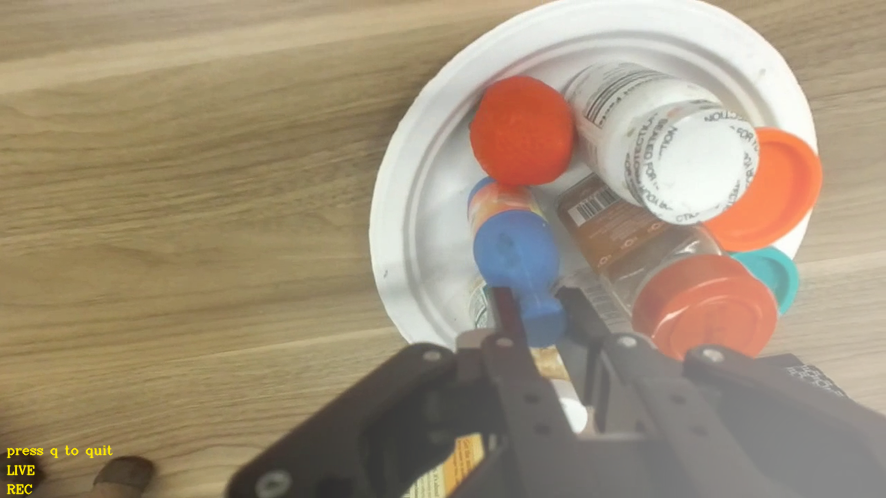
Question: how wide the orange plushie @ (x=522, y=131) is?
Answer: I'd estimate 4.2 centimetres.

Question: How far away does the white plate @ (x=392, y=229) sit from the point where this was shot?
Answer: The white plate @ (x=392, y=229) sits about 23.9 centimetres away.

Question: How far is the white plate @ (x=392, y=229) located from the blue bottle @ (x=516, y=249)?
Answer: It comes to 7.7 centimetres.

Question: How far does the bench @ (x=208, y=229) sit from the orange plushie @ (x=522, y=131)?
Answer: They're about 16.4 centimetres apart.

